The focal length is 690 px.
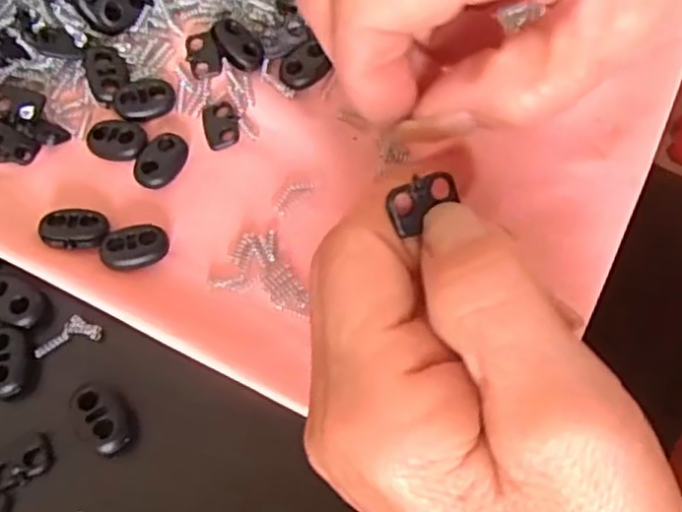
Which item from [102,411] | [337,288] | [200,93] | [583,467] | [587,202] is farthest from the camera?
[200,93]

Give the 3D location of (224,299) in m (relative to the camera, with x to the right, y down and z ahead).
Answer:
(-0.037, 0.014, 0.219)

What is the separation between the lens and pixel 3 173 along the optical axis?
0.790 feet

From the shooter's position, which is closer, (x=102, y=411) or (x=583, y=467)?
(x=583, y=467)

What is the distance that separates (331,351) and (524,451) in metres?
0.043

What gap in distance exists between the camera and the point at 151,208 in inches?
9.31

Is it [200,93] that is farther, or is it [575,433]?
[200,93]

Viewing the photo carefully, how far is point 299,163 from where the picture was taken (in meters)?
0.240

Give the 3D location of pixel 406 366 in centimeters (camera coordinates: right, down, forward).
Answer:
(1.3, 2.1, 13.3)

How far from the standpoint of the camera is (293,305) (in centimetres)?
21.7

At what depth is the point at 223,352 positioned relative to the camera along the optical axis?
0.682 feet

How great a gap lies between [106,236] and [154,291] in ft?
0.081

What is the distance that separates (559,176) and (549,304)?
0.112 meters

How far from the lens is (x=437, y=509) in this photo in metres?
0.131

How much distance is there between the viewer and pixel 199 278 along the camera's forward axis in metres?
0.224

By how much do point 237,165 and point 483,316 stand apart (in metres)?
0.136

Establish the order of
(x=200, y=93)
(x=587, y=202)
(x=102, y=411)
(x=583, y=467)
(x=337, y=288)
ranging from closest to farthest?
(x=583, y=467), (x=337, y=288), (x=102, y=411), (x=587, y=202), (x=200, y=93)

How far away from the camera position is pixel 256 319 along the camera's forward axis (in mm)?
216

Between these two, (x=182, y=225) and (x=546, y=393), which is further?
(x=182, y=225)

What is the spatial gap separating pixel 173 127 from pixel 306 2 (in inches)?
3.73

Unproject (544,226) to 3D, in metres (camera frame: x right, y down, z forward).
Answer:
(0.067, -0.010, 0.226)

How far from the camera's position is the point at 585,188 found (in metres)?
0.229

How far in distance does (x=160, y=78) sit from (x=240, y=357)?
0.113 meters
